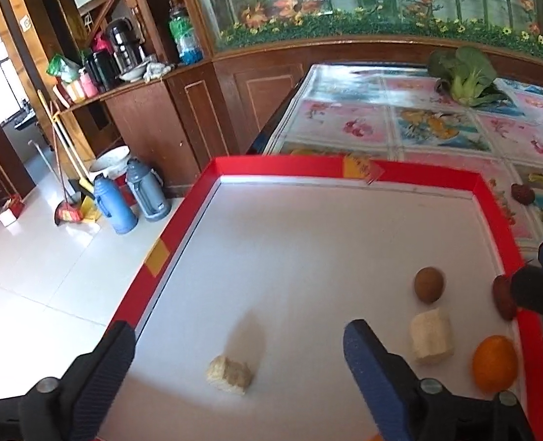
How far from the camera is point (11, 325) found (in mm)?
1167

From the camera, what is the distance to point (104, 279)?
52.09 inches

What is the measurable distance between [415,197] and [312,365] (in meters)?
0.175

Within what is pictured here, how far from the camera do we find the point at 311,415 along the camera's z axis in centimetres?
13.1

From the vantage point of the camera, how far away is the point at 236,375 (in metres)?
0.137

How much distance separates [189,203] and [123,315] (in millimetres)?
112

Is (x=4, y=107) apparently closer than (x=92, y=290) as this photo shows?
No

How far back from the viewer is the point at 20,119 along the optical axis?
118.21 inches

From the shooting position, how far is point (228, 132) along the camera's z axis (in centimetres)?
152.1

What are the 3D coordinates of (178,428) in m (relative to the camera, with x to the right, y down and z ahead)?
(-0.048, 0.113, 0.130)

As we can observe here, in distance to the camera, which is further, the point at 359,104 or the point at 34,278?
the point at 34,278

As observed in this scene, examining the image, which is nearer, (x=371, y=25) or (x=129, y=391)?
(x=129, y=391)

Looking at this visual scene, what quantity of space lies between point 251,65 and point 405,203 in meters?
1.251

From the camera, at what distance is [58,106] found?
142.3 centimetres

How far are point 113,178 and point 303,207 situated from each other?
1.565m

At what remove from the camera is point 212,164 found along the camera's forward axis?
0.280 m

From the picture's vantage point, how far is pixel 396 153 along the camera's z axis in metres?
0.318

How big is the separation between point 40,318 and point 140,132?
3.733ft

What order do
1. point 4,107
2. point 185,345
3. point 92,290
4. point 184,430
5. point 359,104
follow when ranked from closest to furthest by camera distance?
point 184,430 < point 185,345 < point 359,104 < point 92,290 < point 4,107

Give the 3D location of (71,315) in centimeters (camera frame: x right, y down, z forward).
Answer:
(-95.6, 45.0, 117.4)

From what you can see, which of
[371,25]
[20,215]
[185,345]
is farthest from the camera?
[20,215]

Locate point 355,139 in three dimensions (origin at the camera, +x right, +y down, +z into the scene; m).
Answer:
(0.105, -0.100, 0.355)
